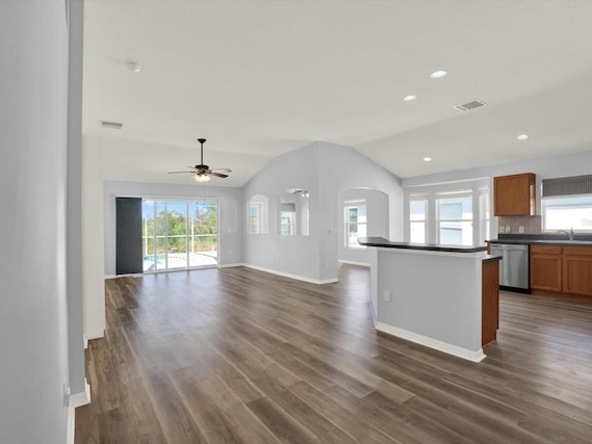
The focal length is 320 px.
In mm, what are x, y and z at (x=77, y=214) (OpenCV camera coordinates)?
(-1595, -54, 2267)

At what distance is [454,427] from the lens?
2.07 meters

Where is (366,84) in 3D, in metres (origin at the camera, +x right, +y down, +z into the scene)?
(0.89, -1.74, 4.04)

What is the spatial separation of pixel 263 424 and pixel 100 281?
8.97 ft

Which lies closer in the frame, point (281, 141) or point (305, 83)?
point (305, 83)

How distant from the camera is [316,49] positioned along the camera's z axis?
317cm

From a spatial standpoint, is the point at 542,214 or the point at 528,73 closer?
the point at 528,73

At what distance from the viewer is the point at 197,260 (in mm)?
9218

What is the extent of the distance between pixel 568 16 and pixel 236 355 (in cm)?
429

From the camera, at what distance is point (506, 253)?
620cm

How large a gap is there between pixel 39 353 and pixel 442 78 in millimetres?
4474

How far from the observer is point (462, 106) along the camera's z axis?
4894 millimetres

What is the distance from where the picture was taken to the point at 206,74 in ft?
11.9

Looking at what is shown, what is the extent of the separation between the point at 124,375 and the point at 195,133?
4.50 m

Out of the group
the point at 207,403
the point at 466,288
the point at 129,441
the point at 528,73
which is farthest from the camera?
the point at 528,73

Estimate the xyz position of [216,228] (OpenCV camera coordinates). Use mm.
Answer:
(-2414, 188, 9567)

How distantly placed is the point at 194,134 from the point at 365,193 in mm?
5515

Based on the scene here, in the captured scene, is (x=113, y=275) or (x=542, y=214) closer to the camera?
(x=542, y=214)

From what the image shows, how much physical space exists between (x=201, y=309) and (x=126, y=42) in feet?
11.8

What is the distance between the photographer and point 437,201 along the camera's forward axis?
847cm

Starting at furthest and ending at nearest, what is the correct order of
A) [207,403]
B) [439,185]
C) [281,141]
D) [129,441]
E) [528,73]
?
[439,185] > [281,141] > [528,73] > [207,403] > [129,441]

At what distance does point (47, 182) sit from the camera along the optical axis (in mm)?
990

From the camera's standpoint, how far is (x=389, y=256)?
12.5 feet
